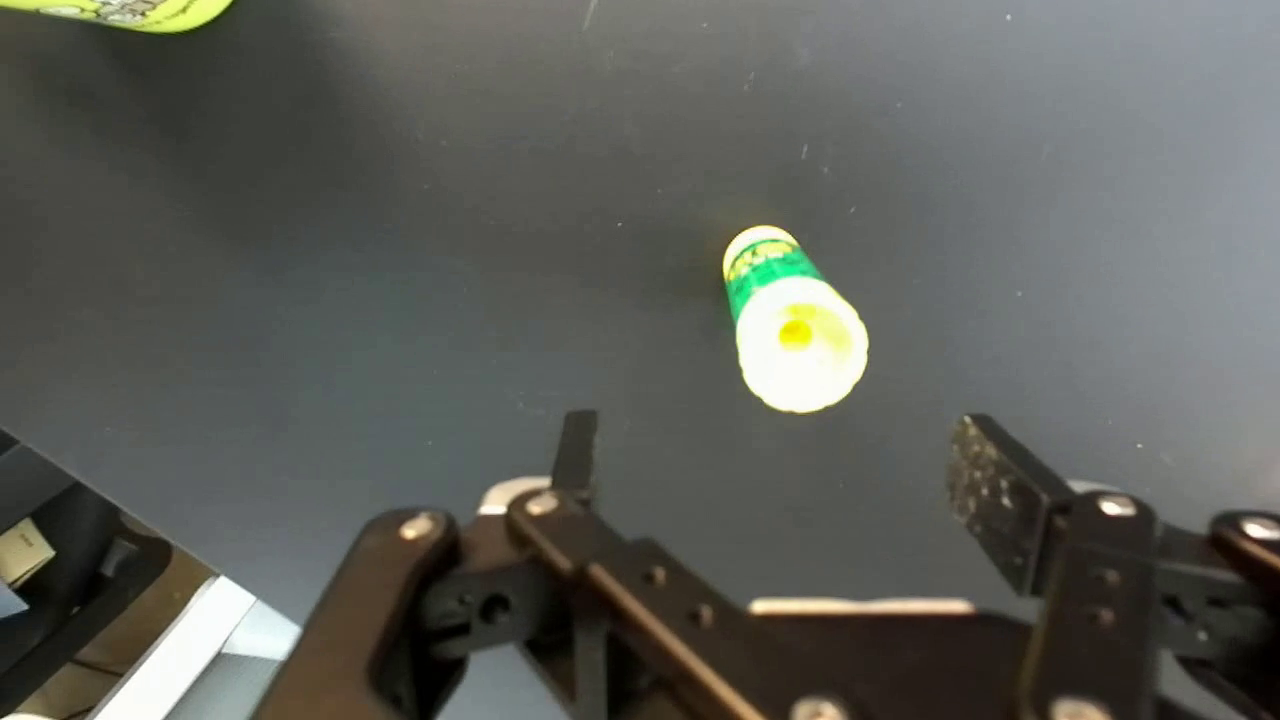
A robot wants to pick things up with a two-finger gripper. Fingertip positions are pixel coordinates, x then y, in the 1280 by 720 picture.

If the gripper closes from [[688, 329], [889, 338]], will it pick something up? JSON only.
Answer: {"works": true}

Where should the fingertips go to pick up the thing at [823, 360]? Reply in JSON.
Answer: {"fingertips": [[704, 362], [875, 281]]}

